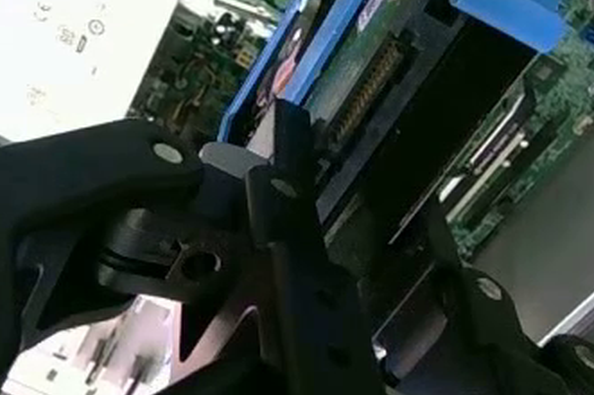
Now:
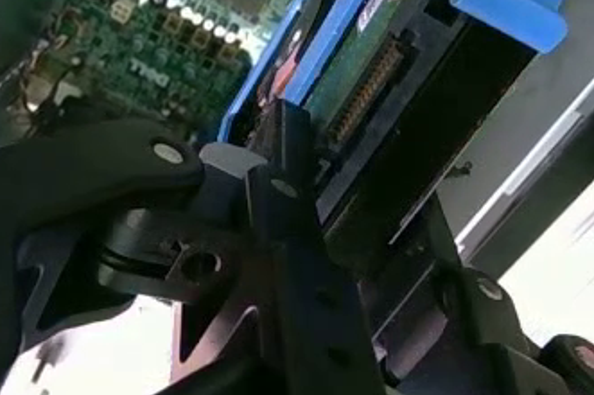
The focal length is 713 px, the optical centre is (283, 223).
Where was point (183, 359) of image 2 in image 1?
on the gripper
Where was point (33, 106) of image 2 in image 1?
hidden
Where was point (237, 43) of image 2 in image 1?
hidden
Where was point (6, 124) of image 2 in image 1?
hidden
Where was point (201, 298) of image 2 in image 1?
on the gripper
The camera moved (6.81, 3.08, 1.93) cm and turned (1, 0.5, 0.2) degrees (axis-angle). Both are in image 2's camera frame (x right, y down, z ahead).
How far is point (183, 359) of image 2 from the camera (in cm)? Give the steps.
Same point in image 1: it moves with the camera, so can't triangulate
Estimated depth ≈ 10.9 cm
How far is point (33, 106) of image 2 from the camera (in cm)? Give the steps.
Same point in image 1: hidden, so can't triangulate
Estimated depth ≈ 43.7 cm
